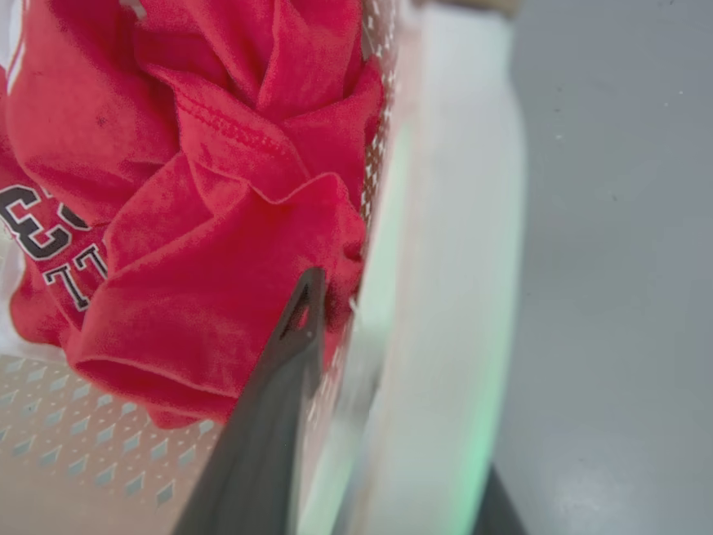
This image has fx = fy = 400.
In camera coordinates, the point at (537, 97) has a depth of seven inches.
The point at (526, 317) appears at a camera distance of nine inches.
Looking through the camera, the point at (634, 7) is about seven inches away.
